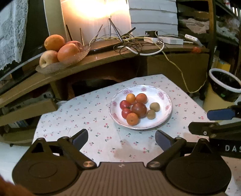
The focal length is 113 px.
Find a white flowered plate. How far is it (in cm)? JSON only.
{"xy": [163, 119], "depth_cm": 25.9}
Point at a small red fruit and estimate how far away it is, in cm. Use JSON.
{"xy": [197, 49], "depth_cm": 42.1}
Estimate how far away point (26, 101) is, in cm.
37.8
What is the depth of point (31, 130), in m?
0.50
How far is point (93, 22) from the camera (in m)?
0.58
